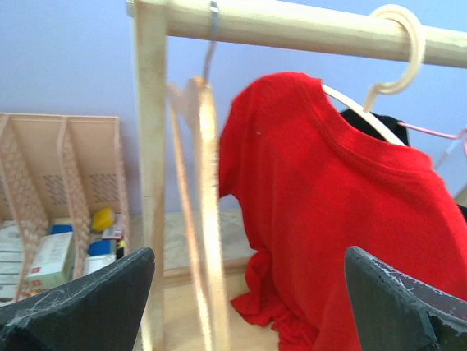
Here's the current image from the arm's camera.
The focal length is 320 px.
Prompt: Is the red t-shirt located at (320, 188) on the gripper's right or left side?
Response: right

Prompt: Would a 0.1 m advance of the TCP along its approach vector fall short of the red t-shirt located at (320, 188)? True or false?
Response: true

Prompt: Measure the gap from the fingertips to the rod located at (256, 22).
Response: 14.3 cm

